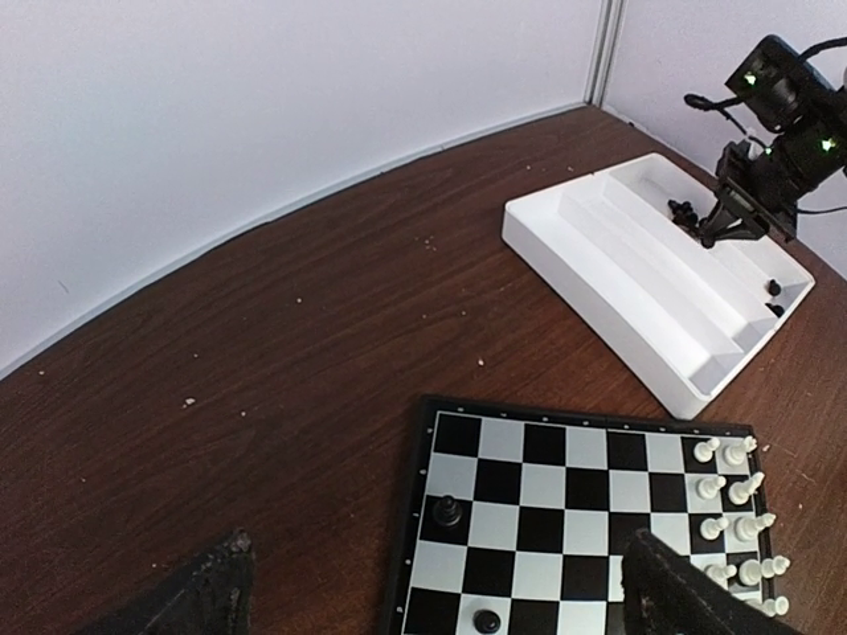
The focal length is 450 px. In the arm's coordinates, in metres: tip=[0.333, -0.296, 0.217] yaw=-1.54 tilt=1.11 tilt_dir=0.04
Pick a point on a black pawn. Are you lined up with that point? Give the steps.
Black pawn: at (447, 509)
Spot straight below the gripper: (439, 609)
Error right in the image ~ 0.005 m
Error up in the image ~ 0.061 m
Image right, in the arm's axes = (cos(yaw), sin(yaw)) = (cos(-1.54), sin(-1.54)) = (0.031, -1.000)
Image up, in the arm's axes = (-sin(yaw), cos(yaw)) = (1.000, 0.031)
Move = error right * image right + error up * image up = 0.005 * (0.031, -1.000) + 0.061 * (1.000, 0.031) = (0.061, -0.003) m
New position = tip + move = (0.333, -0.296) + (0.061, -0.003) = (0.394, -0.299) m
Length of the move = sqrt(0.061**2 + (-0.003)**2) = 0.061 m
Lined up (within 0.02 m)? 0.061 >= 0.02, so no
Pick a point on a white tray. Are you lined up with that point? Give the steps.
White tray: at (675, 304)
Spot straight below the gripper: (439, 609)
Error right in the image ~ 0.227 m
Error up in the image ~ 0.250 m
Image right, in the arm's axes = (cos(yaw), sin(yaw)) = (cos(-1.54), sin(-1.54)) = (0.031, -1.000)
Image up, in the arm's axes = (-sin(yaw), cos(yaw)) = (1.000, 0.031)
Move = error right * image right + error up * image up = 0.227 * (0.031, -1.000) + 0.250 * (1.000, 0.031) = (0.257, -0.219) m
New position = tip + move = (0.333, -0.296) + (0.257, -0.219) = (0.590, -0.515) m
Length of the move = sqrt(0.257**2 + (-0.219)**2) = 0.338 m
Lined up (within 0.02 m)? 0.338 >= 0.02, so no
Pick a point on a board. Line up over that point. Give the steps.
Board: at (553, 488)
Spot straight below the gripper: (439, 609)
Error right in the image ~ 0.077 m
Error up in the image ~ 0.080 m
Image right, in the arm's axes = (cos(yaw), sin(yaw)) = (cos(-1.54), sin(-1.54)) = (0.031, -1.000)
Image up, in the arm's axes = (-sin(yaw), cos(yaw)) = (1.000, 0.031)
Move = error right * image right + error up * image up = 0.077 * (0.031, -1.000) + 0.080 * (1.000, 0.031) = (0.082, -0.075) m
New position = tip + move = (0.333, -0.296) + (0.082, -0.075) = (0.415, -0.371) m
Length of the move = sqrt(0.082**2 + (-0.075)**2) = 0.111 m
Lined up before the move (within 0.02 m)? 0.111 >= 0.02, so no
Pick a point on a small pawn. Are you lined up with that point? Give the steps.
Small pawn: at (743, 490)
Spot straight below the gripper: (439, 609)
Error right in the image ~ 0.226 m
Error up in the image ~ 0.059 m
Image right, in the arm's axes = (cos(yaw), sin(yaw)) = (cos(-1.54), sin(-1.54)) = (0.031, -1.000)
Image up, in the arm's axes = (-sin(yaw), cos(yaw)) = (1.000, 0.031)
Move = error right * image right + error up * image up = 0.226 * (0.031, -1.000) + 0.059 * (1.000, 0.031) = (0.066, -0.224) m
New position = tip + move = (0.333, -0.296) + (0.066, -0.224) = (0.399, -0.520) m
Length of the move = sqrt(0.066**2 + (-0.224)**2) = 0.234 m
Lined up (within 0.02 m)? 0.234 >= 0.02, so no
